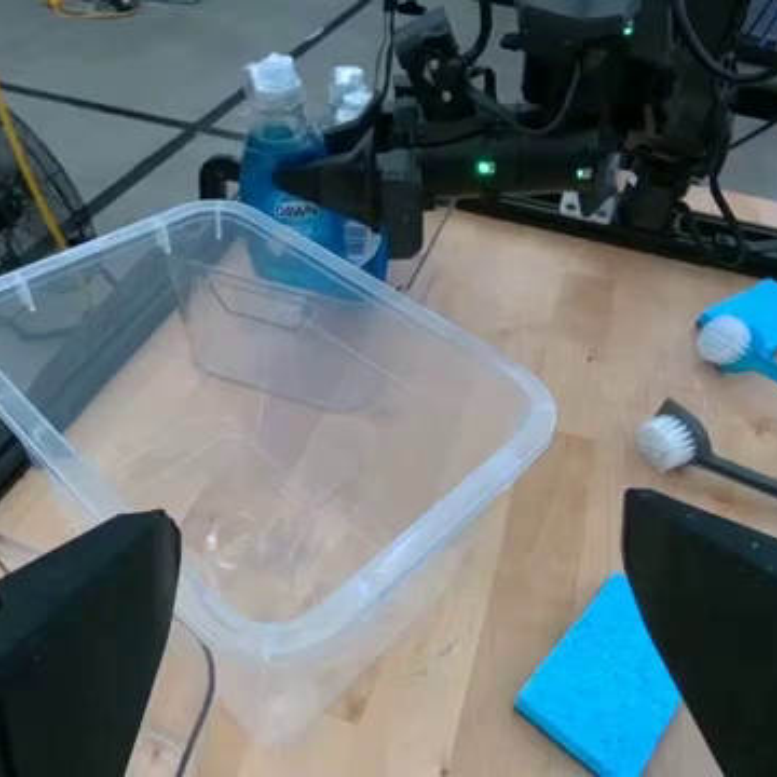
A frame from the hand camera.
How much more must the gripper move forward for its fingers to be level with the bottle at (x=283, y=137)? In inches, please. 15.3
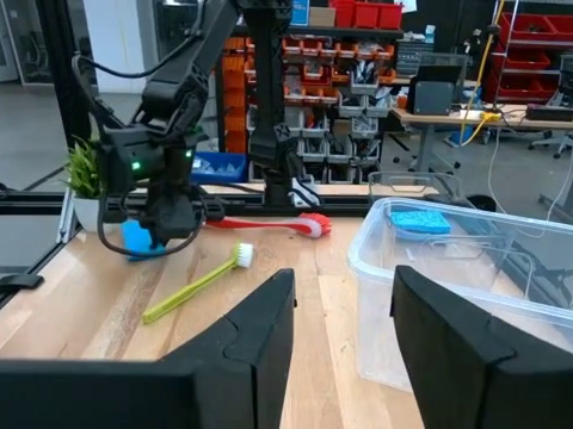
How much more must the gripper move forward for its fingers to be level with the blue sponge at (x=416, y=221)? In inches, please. 14.1
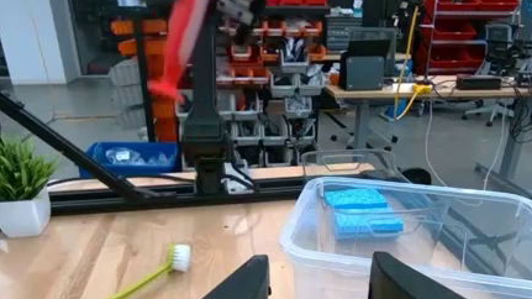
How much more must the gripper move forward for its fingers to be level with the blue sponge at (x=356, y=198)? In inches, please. 14.6
